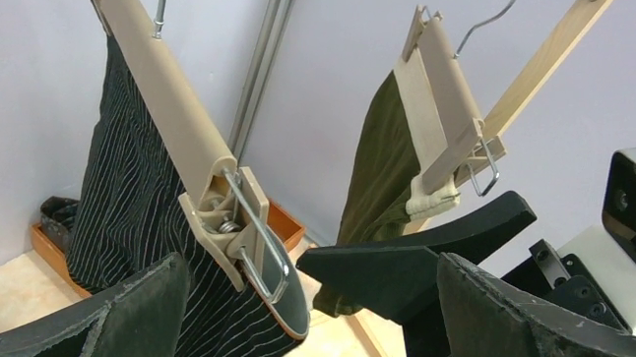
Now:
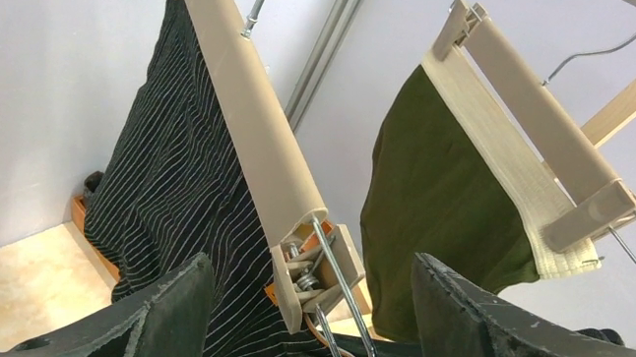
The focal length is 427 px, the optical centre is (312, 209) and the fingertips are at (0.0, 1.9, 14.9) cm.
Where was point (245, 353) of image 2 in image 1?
[208, 339]
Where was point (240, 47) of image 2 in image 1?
[153, 48]
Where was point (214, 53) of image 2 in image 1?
[135, 62]
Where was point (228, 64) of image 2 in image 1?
[147, 67]
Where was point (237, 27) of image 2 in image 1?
[148, 31]
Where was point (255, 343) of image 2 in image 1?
[216, 326]
